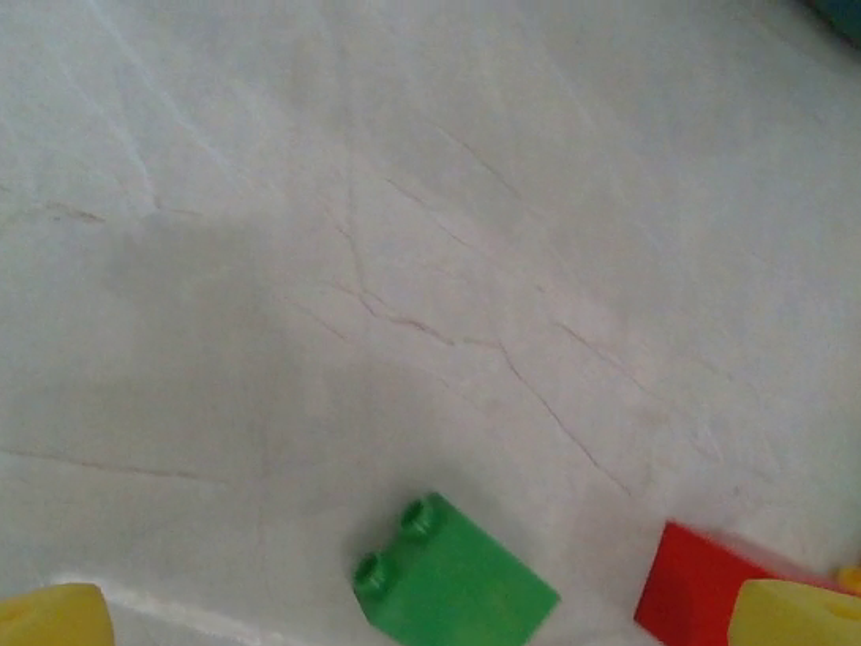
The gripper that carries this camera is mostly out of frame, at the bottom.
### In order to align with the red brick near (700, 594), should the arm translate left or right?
Right

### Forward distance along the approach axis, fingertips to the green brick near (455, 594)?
About 1.5 in

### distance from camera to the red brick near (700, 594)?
About 6.4 in

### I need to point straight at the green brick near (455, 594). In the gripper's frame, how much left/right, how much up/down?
0.3 in to the right, 1.3 in down

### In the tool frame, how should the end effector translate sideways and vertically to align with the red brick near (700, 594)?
2.9 in to the right, 1.9 in down

